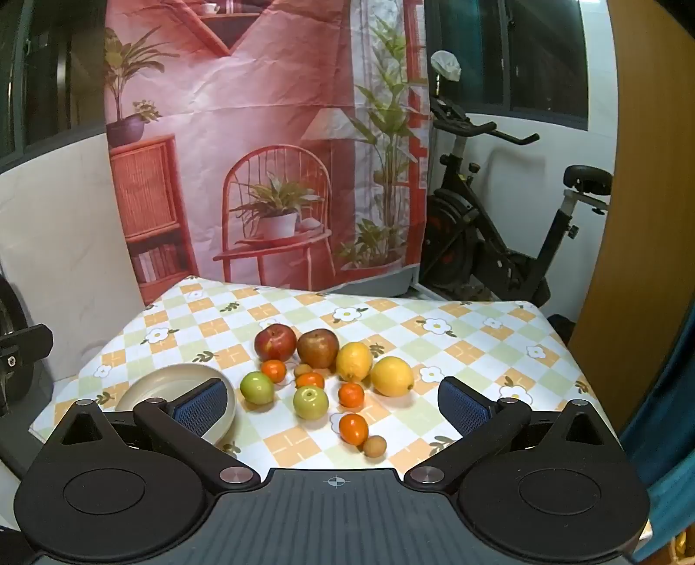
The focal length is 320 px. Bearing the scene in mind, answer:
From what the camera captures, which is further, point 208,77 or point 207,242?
point 207,242

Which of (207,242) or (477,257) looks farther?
(477,257)

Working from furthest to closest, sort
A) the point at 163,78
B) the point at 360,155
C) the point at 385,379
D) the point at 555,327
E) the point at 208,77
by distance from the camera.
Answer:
the point at 555,327, the point at 360,155, the point at 208,77, the point at 163,78, the point at 385,379

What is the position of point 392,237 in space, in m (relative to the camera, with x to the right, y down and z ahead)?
(0.260, -0.295, 1.401)

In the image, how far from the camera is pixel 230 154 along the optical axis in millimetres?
917

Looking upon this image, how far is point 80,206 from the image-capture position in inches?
36.55

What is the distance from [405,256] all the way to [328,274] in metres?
0.413

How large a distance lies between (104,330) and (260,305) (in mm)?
979

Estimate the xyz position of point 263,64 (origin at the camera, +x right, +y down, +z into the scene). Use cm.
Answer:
(-22.5, -76.9, 81.7)

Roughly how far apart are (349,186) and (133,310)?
103.3 centimetres

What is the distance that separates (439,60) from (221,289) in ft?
5.563

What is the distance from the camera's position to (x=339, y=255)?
1310 mm

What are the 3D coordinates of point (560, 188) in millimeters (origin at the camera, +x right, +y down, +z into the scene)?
(1002, -508, 1110)

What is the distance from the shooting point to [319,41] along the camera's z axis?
0.857 meters

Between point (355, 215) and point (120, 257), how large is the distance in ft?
3.174

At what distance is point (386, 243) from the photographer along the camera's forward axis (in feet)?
4.604

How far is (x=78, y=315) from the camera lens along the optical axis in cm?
108.0

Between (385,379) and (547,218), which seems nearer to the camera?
(385,379)

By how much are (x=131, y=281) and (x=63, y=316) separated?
379 mm

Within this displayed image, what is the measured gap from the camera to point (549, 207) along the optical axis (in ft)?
3.908

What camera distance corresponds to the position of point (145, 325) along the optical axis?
627 mm

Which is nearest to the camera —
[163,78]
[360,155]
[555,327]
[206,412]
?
[206,412]

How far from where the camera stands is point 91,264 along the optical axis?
3.407 ft
